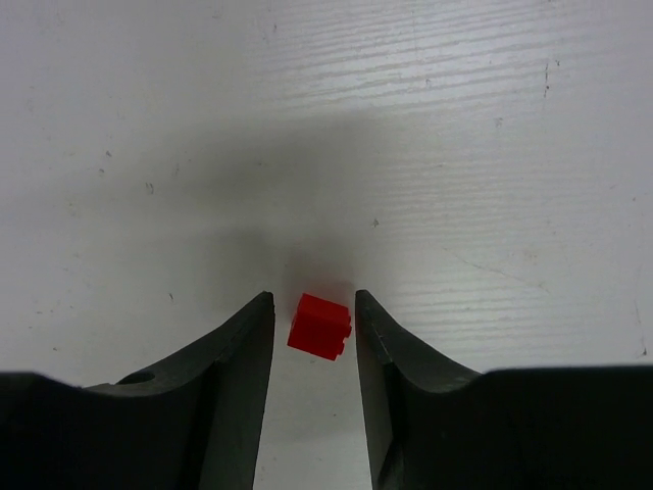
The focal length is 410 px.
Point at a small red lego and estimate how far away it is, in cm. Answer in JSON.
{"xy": [320, 329], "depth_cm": 15.0}
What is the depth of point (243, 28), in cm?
13.4
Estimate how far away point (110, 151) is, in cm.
14.7
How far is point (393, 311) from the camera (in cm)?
16.3
